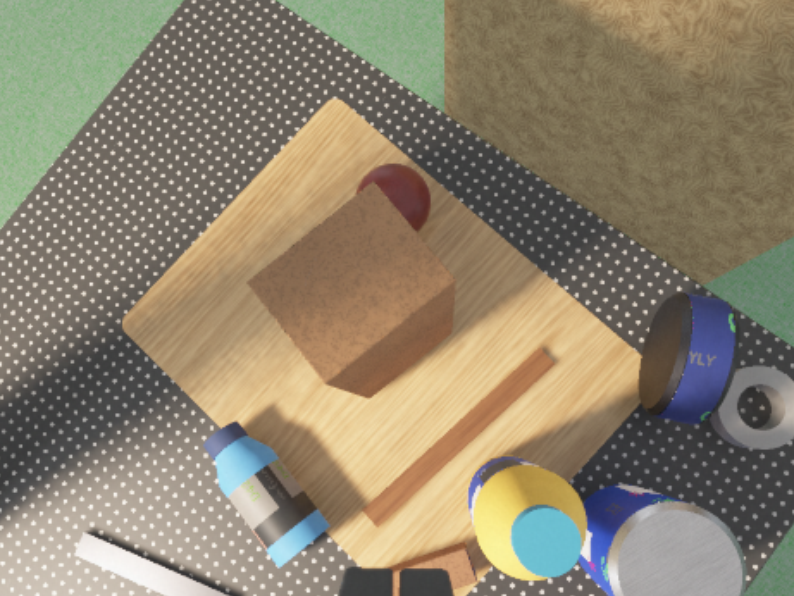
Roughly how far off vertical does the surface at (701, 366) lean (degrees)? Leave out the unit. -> 76
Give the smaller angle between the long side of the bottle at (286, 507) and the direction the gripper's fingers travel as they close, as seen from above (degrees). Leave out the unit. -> 50
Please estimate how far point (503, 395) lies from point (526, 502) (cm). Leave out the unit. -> 16.5
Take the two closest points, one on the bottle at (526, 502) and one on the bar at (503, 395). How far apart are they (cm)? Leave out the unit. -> 1.7
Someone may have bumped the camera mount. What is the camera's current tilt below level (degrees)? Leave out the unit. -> 78
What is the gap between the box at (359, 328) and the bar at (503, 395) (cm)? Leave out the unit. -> 5.2
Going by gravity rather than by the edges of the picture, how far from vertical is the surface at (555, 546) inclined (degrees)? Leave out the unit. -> 90
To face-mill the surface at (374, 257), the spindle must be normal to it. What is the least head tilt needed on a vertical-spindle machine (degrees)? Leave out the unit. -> 0
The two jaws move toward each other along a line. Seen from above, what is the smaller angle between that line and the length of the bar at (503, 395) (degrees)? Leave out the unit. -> 43
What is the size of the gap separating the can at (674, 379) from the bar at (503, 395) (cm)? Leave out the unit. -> 5.9
